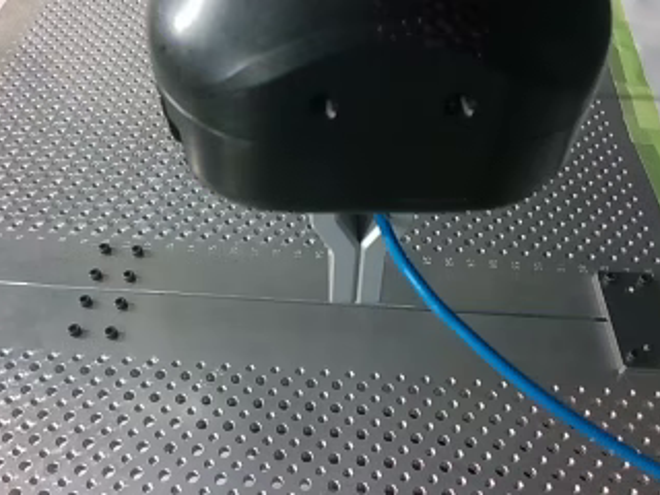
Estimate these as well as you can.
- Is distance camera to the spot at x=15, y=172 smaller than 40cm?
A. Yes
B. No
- B
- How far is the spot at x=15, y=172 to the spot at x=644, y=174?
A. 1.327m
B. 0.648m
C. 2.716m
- B
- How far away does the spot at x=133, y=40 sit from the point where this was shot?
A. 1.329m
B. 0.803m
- B
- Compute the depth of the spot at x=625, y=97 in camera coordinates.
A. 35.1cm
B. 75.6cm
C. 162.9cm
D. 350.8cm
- B
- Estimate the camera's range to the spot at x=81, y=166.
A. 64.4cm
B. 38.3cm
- A
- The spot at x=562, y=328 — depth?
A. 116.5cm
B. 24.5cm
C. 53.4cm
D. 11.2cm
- C
